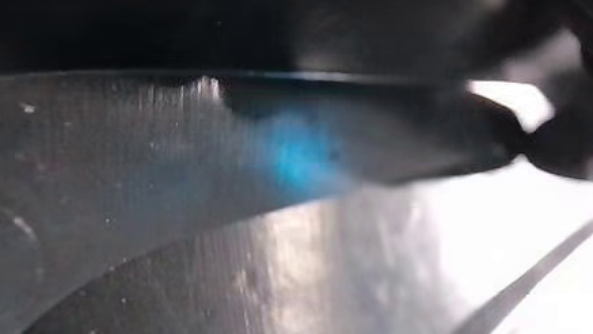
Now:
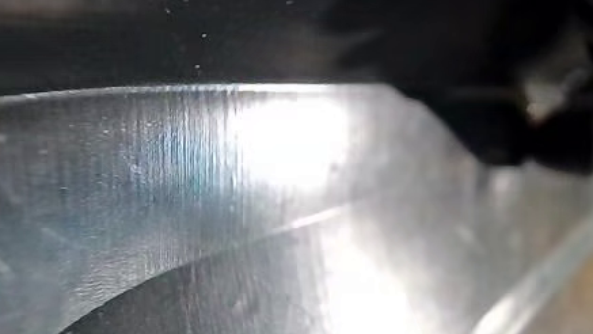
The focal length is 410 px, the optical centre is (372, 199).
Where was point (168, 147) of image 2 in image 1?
moved
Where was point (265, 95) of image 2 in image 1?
moved
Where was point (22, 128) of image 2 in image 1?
moved
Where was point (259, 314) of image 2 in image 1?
moved
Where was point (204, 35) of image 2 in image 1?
on the gripper
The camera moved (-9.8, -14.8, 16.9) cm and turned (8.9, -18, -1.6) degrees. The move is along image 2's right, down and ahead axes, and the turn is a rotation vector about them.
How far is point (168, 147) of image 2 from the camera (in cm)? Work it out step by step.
Match in image 1: it moved, so can't triangulate
Depth by eye ~ 6.6 cm
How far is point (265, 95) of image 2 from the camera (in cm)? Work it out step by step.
Match in image 1: it moved, so can't triangulate
Depth by eye ~ 7.6 cm
